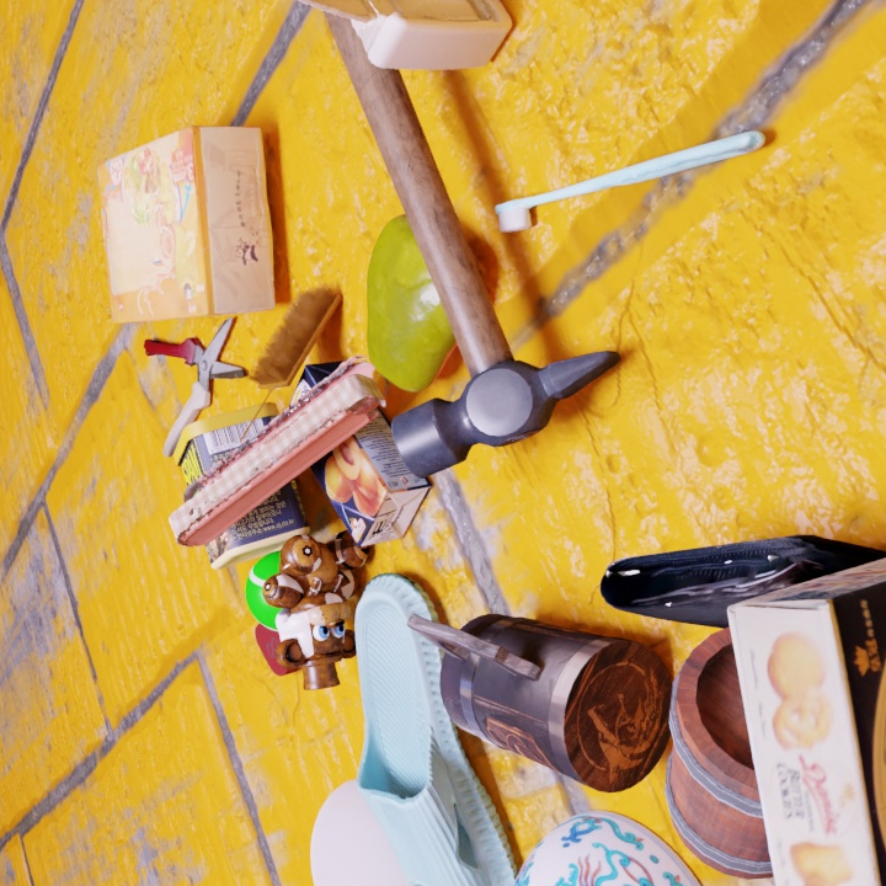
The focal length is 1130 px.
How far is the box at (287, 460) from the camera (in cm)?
78.1
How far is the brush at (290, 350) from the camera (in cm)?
83.2
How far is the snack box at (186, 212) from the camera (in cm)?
94.9
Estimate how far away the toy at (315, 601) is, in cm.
83.7
